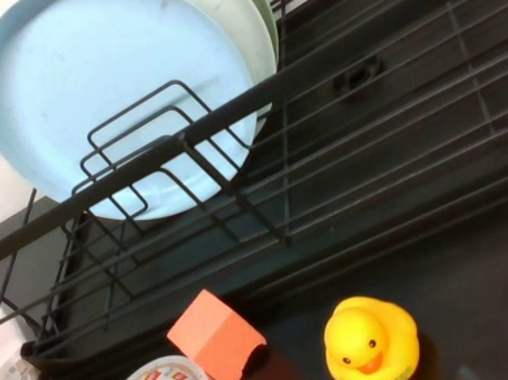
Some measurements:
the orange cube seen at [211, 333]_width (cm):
4.5
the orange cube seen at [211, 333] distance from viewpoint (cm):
44.6
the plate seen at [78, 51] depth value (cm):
52.5
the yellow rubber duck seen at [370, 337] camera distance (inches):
14.8
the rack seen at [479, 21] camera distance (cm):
50.2
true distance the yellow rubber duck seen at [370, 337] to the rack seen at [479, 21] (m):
0.239
